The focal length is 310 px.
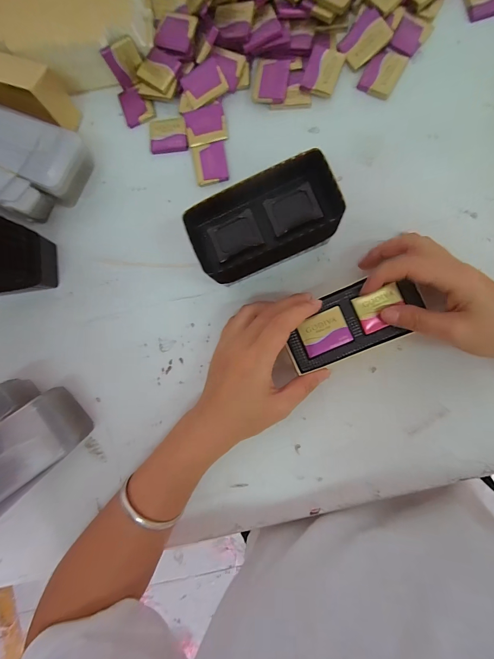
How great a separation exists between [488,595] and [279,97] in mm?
410

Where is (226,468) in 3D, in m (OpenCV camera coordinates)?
(-0.019, 0.128, 0.284)

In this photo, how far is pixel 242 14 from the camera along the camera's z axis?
28.6 centimetres

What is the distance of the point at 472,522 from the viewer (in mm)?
236

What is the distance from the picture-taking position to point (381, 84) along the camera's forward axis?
0.942ft

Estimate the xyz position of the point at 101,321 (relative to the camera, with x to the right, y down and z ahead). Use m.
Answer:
(-0.150, -0.008, 0.319)

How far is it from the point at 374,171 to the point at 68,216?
313mm

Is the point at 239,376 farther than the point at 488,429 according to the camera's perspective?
No

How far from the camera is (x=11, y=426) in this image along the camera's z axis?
28.3cm

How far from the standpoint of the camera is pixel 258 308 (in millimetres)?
256

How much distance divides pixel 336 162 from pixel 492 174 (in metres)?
0.135

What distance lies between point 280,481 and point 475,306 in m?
0.214

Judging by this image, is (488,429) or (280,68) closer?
(488,429)

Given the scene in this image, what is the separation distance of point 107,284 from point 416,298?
0.292m

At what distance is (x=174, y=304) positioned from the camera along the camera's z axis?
30.9 cm

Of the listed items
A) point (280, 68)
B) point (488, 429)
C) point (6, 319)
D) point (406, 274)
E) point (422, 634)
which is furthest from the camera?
point (6, 319)

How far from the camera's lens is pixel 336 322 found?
0.254 m

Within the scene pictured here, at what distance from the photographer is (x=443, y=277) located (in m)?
0.219

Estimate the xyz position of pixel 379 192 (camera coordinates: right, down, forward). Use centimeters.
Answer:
(12.4, -12.7, 28.9)

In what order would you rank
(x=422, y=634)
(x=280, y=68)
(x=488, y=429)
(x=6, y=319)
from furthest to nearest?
(x=6, y=319) → (x=280, y=68) → (x=488, y=429) → (x=422, y=634)

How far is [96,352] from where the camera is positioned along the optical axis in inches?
12.45

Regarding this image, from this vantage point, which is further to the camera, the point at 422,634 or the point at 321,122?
the point at 321,122

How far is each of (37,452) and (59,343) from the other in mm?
107
